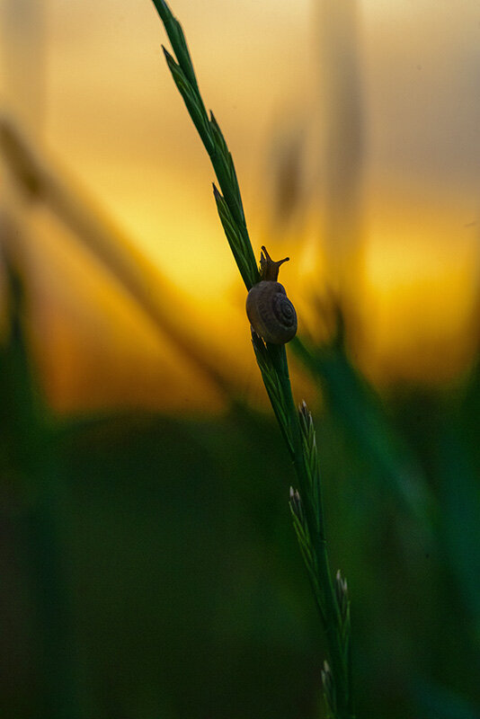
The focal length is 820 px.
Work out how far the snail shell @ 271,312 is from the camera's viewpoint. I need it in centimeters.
15 cm
